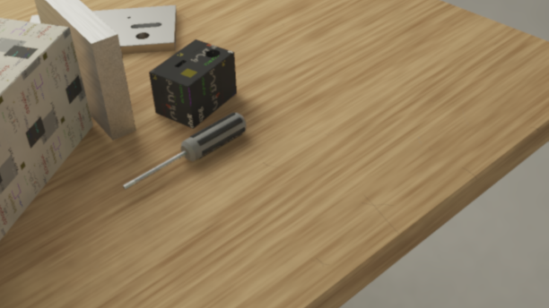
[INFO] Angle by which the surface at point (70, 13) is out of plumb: 90°
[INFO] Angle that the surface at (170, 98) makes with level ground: 90°
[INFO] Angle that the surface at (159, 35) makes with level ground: 0°
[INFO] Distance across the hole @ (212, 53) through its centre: 1.4cm
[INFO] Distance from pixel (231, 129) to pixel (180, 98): 5.5cm
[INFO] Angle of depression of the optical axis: 39°
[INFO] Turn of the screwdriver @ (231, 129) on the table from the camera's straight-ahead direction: 47°
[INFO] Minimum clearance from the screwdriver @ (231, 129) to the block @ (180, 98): 2.2cm
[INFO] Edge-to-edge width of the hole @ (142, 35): 1.5cm
